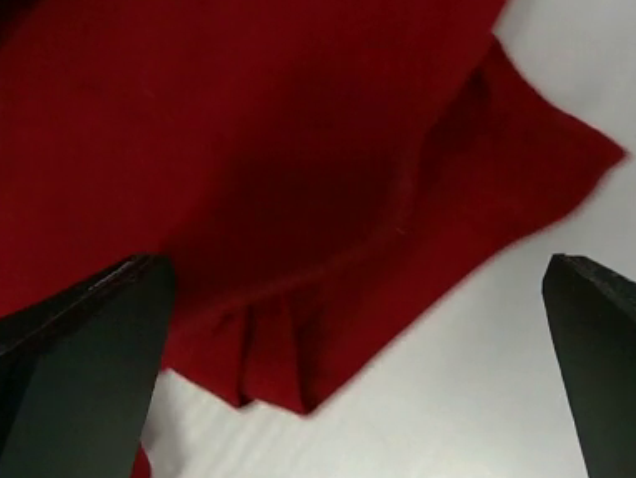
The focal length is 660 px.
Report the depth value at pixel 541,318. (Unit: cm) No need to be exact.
22 cm
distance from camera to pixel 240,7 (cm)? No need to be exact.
19 cm
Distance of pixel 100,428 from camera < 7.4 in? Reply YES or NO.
YES
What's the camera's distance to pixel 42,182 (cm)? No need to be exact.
19 cm
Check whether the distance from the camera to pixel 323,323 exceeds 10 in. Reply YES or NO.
NO
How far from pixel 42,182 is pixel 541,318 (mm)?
162 mm
